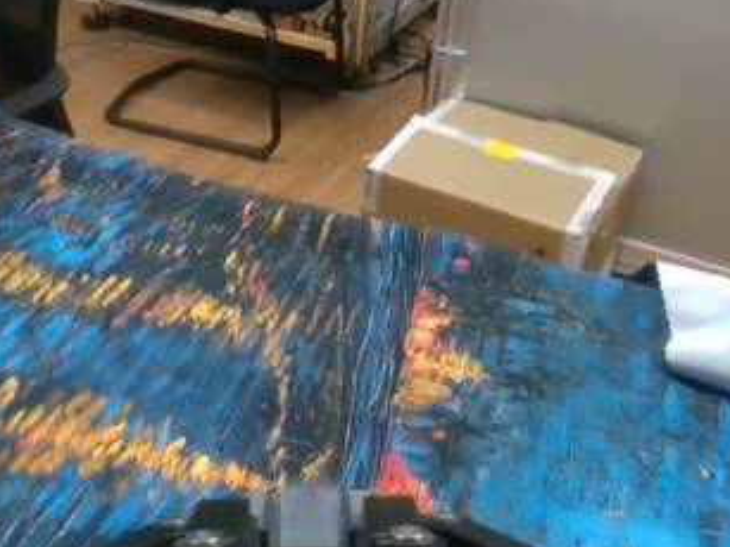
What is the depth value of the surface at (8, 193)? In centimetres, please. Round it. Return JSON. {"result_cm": 82}
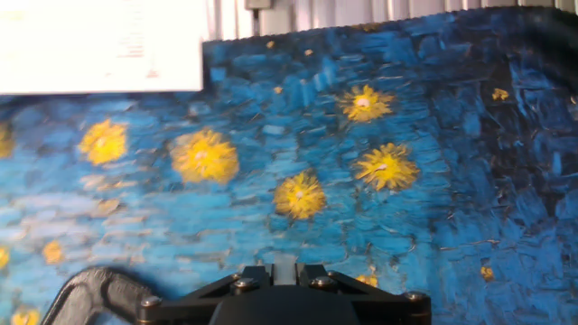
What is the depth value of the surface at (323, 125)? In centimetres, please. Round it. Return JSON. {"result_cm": 42}
